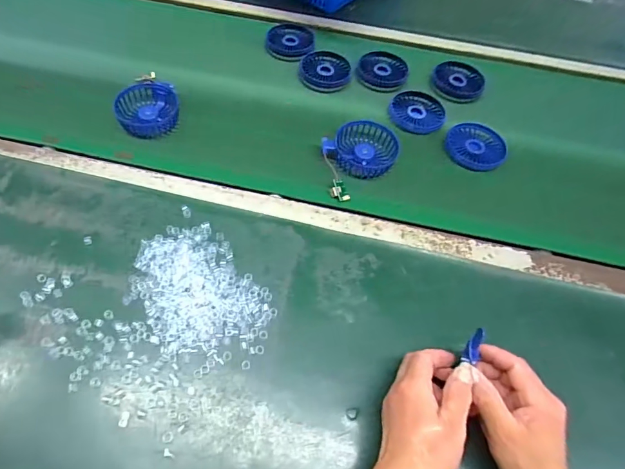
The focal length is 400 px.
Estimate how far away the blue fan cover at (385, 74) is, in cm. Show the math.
Endpoints: (356, 71), (408, 71)
Actual size ~ 9.2 cm
Size in the image = 408 - 356 = 52 px
Distance from the camera = focal length * actual size / size in the image = 400 * 9.2 / 52 = 70.8 cm
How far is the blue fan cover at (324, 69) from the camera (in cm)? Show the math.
Endpoints: (298, 72), (350, 72)
Actual size ~ 9.0 cm
Size in the image = 350 - 298 = 52 px
Distance from the camera = focal length * actual size / size in the image = 400 * 9.0 / 52 = 69.2 cm
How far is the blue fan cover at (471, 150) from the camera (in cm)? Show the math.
Endpoints: (444, 147), (507, 147)
Actual size ~ 9.5 cm
Size in the image = 507 - 444 = 63 px
Distance from the camera = focal length * actual size / size in the image = 400 * 9.5 / 63 = 60.3 cm
